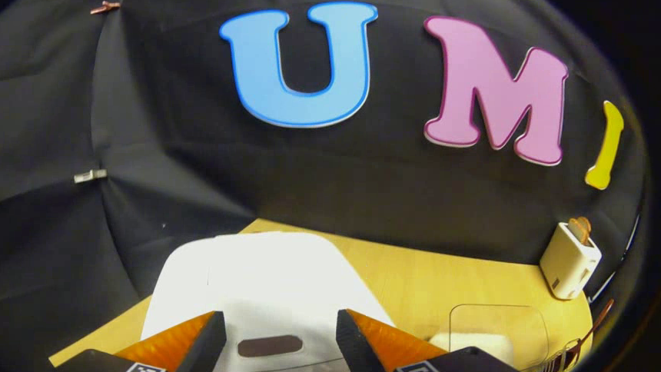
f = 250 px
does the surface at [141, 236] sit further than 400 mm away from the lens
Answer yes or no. yes
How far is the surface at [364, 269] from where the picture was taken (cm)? 53.3 cm
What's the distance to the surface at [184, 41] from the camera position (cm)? 44.7 cm
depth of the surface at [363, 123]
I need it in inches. 18.7 in
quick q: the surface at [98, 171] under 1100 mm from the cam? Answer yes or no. yes
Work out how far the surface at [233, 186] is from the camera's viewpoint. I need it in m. 0.661 m
